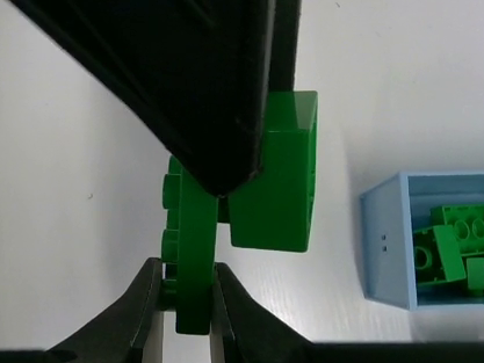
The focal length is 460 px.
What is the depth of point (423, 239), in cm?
26.4
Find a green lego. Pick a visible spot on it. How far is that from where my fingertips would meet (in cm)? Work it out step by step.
Where the fingertips would meet: pixel (185, 273), depth ≈ 14.9 cm
Green lego: pixel (439, 265), depth ≈ 25.2 cm
Ahead = object depth - fingertip depth = 25.2 - 14.9 = 10.3 cm
Right of the fingertips ≈ 13.9 cm
Down from the fingertips ≈ 1.0 cm
Distance = √(ahead² + right² + down²) = √(10.3² + 13.9² + 1.0²) = 17.3 cm
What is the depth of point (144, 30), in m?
0.085
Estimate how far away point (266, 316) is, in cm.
9.7
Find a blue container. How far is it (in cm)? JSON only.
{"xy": [396, 208], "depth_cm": 25.0}
